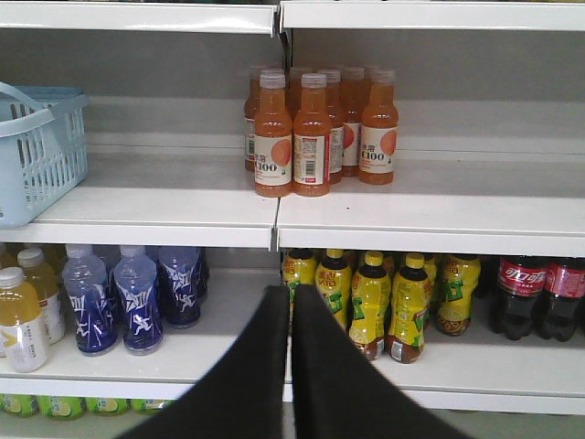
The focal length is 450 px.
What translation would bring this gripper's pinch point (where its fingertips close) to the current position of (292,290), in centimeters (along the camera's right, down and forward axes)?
(0.4, 12.0, 68.1)

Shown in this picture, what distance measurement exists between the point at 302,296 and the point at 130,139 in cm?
93.7

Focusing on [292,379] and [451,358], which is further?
[451,358]

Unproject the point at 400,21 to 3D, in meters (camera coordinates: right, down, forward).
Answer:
(0.128, -0.214, 0.530)

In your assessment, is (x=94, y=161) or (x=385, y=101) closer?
(x=385, y=101)

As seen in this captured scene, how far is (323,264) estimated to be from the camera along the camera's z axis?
800 mm

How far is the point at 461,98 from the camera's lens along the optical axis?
912mm

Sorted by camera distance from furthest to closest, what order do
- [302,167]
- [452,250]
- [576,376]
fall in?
[576,376], [302,167], [452,250]

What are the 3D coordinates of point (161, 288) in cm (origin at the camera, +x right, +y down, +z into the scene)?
(-24.8, 15.9, 87.1)

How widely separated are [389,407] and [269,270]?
1.035 meters

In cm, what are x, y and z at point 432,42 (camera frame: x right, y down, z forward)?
(27.2, -31.3, 87.4)

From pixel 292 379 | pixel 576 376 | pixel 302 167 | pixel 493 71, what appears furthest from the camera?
pixel 493 71

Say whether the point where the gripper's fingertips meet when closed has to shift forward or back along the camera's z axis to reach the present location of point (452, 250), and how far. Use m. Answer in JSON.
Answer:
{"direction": "forward", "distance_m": 0.532}

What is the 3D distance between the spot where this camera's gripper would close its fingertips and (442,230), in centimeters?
57.5

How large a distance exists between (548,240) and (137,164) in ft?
2.389

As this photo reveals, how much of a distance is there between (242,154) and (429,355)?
540 mm

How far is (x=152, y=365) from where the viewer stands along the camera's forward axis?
809 mm

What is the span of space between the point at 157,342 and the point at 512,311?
663 mm

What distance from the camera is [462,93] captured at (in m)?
0.908

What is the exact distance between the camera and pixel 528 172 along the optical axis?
0.879 meters

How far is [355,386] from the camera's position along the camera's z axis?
0.237 ft

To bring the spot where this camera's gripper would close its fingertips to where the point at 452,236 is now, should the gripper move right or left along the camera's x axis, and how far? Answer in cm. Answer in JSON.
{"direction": "right", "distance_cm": 23.0}

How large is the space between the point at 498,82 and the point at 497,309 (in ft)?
1.453

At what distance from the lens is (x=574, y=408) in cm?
76.1

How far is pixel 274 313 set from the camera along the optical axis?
9.9 centimetres

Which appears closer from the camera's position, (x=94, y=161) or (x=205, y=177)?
(x=205, y=177)

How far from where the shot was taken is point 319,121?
71.9 centimetres
